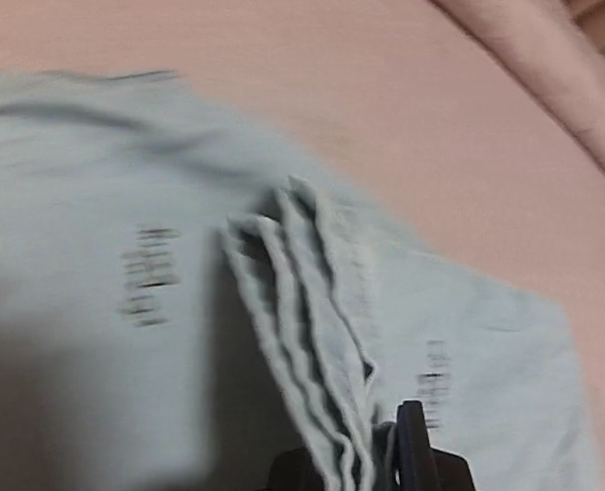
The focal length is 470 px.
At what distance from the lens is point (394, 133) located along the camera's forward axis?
25.8 cm

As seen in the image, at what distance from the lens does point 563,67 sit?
0.51 m

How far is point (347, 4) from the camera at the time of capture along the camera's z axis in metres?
0.30

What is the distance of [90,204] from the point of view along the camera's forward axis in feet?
0.44

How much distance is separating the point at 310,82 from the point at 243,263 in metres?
0.13

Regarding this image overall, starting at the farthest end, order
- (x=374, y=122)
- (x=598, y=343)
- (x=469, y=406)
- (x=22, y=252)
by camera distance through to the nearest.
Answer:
(x=598, y=343), (x=374, y=122), (x=469, y=406), (x=22, y=252)

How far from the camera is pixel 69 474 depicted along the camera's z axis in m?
0.10

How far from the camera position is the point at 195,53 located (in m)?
0.19

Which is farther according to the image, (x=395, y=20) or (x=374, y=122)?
(x=395, y=20)

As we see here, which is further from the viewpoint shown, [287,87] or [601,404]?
[601,404]

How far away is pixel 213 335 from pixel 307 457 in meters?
0.05

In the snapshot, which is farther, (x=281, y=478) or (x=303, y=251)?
(x=303, y=251)

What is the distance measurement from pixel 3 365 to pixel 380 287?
127 millimetres

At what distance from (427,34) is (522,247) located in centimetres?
21.2

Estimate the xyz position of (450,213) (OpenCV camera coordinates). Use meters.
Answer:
(0.083, -0.019, 0.255)

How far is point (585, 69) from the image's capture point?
0.54 metres

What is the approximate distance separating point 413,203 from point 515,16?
0.38 metres

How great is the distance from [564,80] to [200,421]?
604 millimetres

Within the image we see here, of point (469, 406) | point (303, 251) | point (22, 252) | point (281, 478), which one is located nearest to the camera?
point (281, 478)

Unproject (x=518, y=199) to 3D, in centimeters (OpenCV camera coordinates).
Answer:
(16.5, -3.8, 33.4)

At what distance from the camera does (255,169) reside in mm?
163

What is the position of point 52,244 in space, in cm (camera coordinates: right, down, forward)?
(-7.3, -0.2, 12.2)

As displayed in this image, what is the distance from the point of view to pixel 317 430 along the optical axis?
0.10 m
